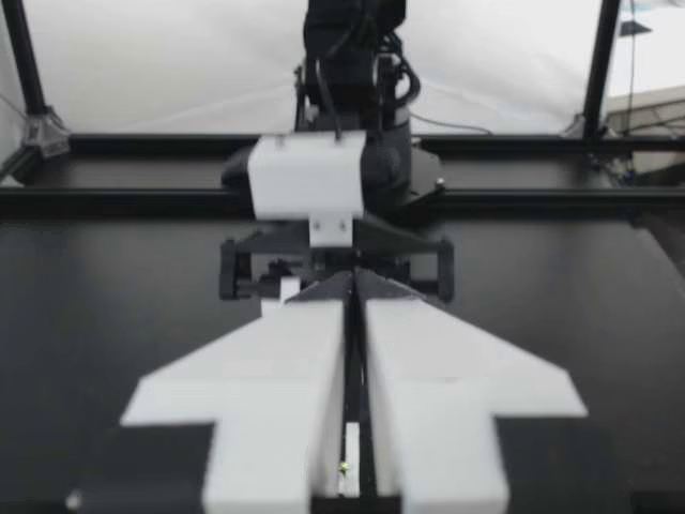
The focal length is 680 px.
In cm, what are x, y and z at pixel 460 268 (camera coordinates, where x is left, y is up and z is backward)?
(-9.5, -1.4, -66.8)

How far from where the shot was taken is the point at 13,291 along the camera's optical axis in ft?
2.089

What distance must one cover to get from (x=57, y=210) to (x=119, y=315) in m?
0.230

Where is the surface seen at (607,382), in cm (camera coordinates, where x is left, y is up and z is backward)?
(-19.0, -10.1, -53.2)

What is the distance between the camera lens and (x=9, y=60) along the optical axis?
0.854 m

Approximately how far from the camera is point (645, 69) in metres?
1.180

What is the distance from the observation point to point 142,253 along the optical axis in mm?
691

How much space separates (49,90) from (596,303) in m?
0.798

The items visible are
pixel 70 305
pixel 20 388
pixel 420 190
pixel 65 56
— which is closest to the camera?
pixel 20 388

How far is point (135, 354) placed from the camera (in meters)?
0.558

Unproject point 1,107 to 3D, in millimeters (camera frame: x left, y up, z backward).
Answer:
(449, 181, -846)

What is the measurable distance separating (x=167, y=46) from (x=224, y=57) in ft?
0.269

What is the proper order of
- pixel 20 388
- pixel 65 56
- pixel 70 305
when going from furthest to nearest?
pixel 65 56 > pixel 70 305 > pixel 20 388

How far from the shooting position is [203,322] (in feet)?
1.948

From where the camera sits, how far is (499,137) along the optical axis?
904 mm

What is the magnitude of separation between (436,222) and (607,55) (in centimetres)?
33.7

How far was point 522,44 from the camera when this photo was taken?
953 millimetres

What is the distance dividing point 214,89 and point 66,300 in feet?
1.664

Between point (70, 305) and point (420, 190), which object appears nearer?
point (70, 305)

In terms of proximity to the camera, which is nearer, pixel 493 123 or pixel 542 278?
pixel 542 278

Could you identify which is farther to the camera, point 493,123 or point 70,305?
point 493,123

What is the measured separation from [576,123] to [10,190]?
27.78 inches

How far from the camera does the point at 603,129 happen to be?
917 millimetres
